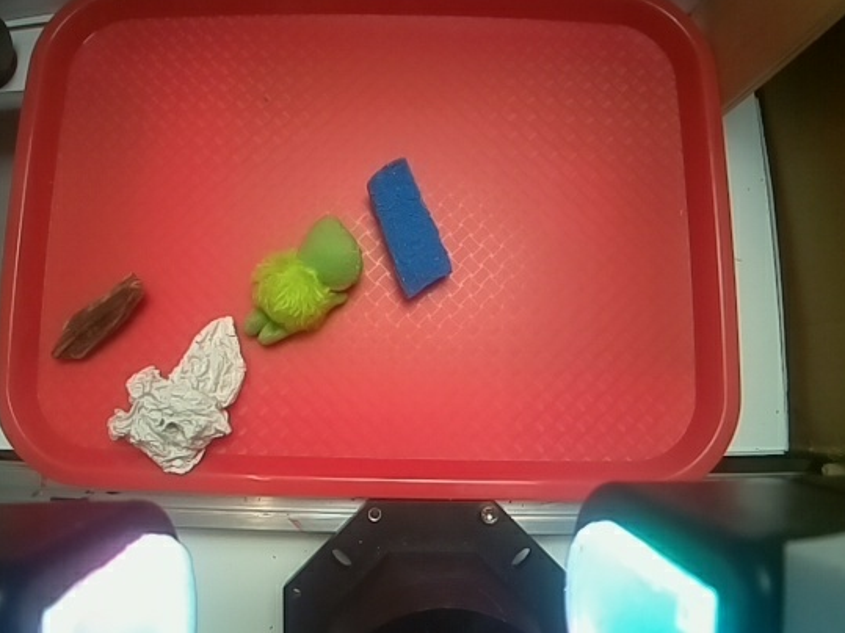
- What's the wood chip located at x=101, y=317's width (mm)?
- 23 millimetres
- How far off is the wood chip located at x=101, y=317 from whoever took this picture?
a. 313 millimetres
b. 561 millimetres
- a.
